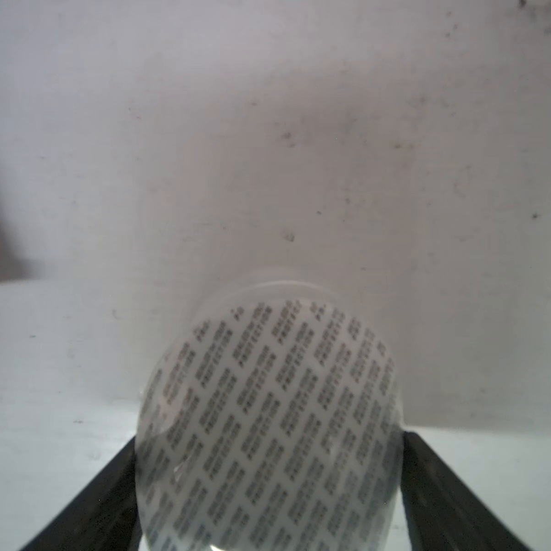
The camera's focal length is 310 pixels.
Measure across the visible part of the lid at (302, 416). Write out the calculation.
True size: about 6.8 cm
Edges: (139, 416), (399, 416)
Size in pixels = 399 - 139 = 260 px
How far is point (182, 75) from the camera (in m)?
0.092
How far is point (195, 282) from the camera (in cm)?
10.0
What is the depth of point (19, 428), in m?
0.109
